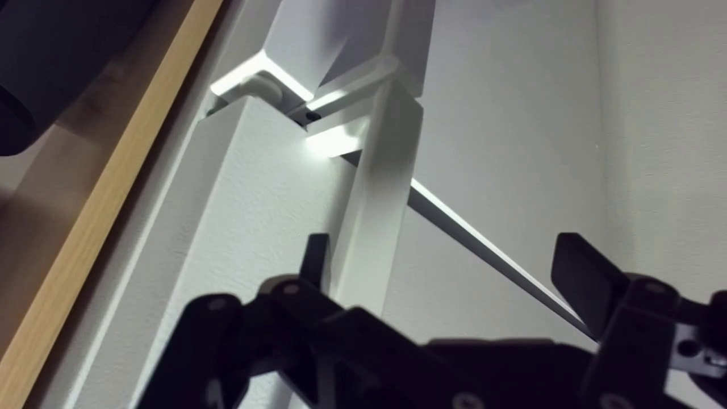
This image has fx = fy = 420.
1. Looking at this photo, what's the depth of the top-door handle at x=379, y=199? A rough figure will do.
~19 cm
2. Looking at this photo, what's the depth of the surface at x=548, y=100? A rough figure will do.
~67 cm
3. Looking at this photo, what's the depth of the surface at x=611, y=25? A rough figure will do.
~106 cm
